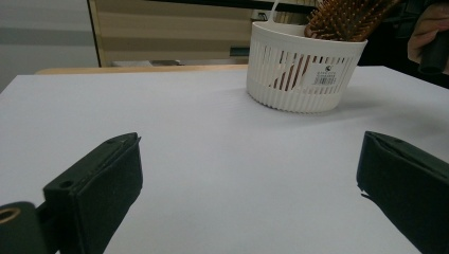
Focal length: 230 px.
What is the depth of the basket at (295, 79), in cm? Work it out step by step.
Physical size ≈ 14.1 cm
Edges: (251, 43), (345, 87)
Size in the image = √((345 - 251)² + (87 - 43)²) = 104 px
Depth = focal length · physical size / size in the image = 230 · 14.1 / 104 = 31.2 cm
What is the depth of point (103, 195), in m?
0.065
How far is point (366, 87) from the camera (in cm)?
45.7
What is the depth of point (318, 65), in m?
0.277
